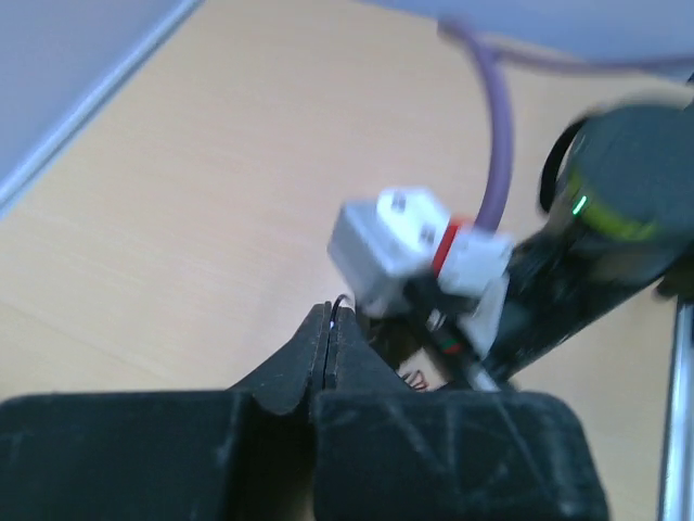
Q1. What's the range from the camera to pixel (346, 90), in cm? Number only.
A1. 56.5

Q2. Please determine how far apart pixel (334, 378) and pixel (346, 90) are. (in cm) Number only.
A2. 54.6

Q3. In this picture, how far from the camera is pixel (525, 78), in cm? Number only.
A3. 57.8

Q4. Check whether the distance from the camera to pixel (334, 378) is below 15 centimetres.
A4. yes

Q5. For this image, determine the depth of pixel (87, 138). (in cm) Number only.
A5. 52.6

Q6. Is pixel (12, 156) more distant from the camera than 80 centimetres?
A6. no

